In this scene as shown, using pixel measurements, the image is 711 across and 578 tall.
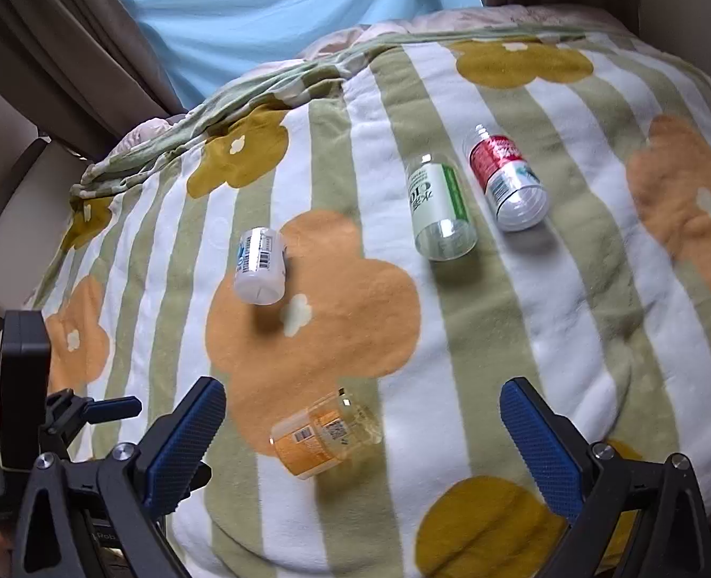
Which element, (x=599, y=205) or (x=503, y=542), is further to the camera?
(x=599, y=205)

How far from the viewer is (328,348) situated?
30.6 cm

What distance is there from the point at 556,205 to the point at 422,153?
0.564 ft

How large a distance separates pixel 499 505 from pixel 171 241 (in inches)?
22.42

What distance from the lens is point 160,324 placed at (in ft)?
1.347

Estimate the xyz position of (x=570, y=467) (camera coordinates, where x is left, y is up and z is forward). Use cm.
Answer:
(-5.6, -4.6, 6.2)

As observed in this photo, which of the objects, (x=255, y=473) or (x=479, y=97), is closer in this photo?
(x=255, y=473)

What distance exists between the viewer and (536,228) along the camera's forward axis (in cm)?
28.2

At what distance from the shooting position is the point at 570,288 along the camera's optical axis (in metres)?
0.246

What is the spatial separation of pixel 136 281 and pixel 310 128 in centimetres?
39.3

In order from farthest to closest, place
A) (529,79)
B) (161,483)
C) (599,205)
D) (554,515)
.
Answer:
(529,79) → (599,205) → (554,515) → (161,483)

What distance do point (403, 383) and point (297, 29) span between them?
1.013 meters

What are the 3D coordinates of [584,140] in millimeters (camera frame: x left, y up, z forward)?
(-274, 177, 291)

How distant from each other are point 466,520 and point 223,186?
1.827ft

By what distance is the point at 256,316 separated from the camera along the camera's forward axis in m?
0.356

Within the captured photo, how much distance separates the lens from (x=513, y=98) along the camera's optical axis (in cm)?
34.2

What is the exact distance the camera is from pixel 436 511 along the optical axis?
208 mm

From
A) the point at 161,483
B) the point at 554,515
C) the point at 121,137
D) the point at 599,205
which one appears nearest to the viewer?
the point at 161,483

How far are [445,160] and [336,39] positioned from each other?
0.575m

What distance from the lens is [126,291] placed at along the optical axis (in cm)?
47.6

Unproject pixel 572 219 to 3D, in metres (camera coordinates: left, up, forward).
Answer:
(-0.217, 0.069, 0.269)

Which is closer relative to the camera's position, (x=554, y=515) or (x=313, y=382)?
(x=554, y=515)

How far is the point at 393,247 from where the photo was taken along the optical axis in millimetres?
331
